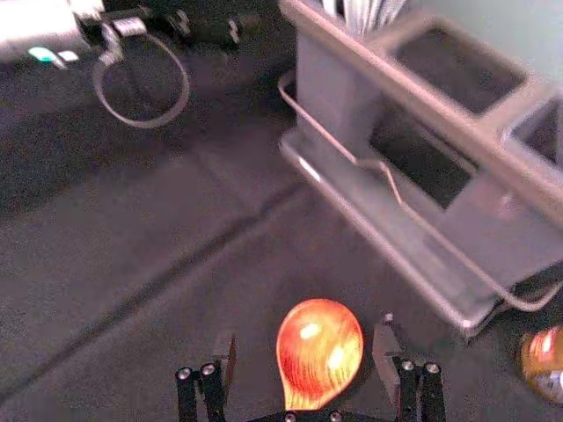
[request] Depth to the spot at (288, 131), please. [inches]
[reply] 14.3 inches, roughly.
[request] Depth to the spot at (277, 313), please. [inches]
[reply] 11.3 inches, roughly.
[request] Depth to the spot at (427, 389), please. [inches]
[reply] 4.9 inches, roughly.
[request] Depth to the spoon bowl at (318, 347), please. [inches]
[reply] 10.0 inches, roughly.
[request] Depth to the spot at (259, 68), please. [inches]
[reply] 16.4 inches, roughly.
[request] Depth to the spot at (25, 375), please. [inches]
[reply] 10.6 inches, roughly.
